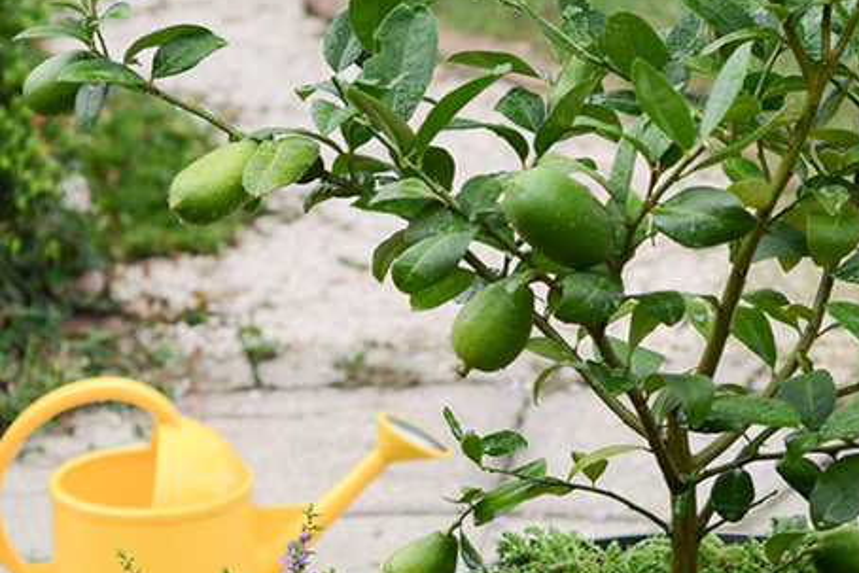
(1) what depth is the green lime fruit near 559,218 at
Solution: About 3.9 ft.
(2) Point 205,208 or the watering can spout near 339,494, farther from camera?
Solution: The watering can spout near 339,494.
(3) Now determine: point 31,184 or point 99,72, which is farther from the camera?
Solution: Point 31,184.
